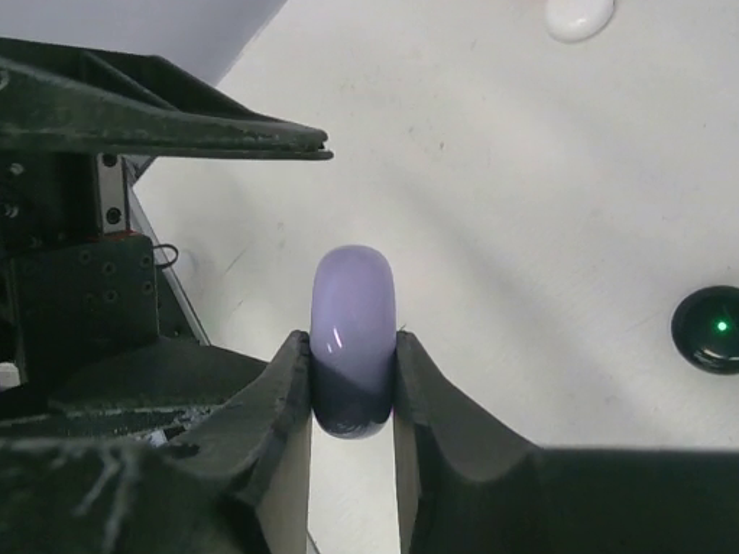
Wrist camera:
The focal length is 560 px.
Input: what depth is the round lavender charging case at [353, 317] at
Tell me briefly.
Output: 12.5 centimetres from the camera.
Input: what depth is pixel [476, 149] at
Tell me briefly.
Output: 43.3 centimetres from the camera.
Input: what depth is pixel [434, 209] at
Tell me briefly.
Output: 43.7 centimetres from the camera.
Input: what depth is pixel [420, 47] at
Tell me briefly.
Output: 49.0 centimetres from the camera.
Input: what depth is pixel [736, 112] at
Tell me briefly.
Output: 34.5 centimetres from the camera.
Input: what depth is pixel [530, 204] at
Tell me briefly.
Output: 39.8 centimetres from the camera.
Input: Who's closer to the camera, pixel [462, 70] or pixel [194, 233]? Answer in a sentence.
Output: The closer one is pixel [462, 70].
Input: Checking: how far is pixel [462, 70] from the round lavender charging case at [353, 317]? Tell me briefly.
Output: Roughly 38.8 centimetres.
